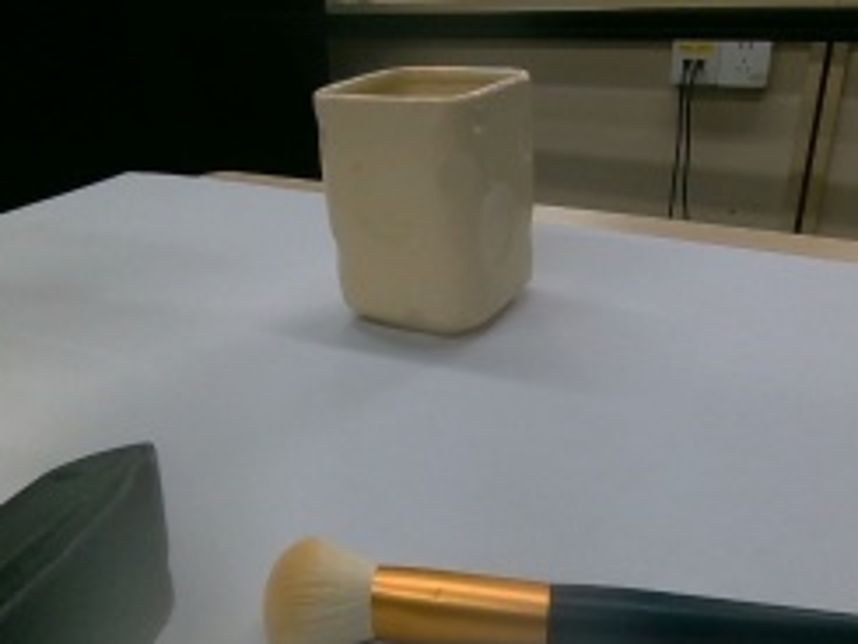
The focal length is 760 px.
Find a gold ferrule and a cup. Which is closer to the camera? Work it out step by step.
Gold ferrule: at (436, 607), depth ≈ 19.7 cm
Cup: at (425, 127), depth ≈ 30.9 cm
Comparison: 19.7 < 30.9
Closer to the camera: gold ferrule
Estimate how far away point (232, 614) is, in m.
0.219
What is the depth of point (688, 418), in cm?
29.4
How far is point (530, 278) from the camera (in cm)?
39.7
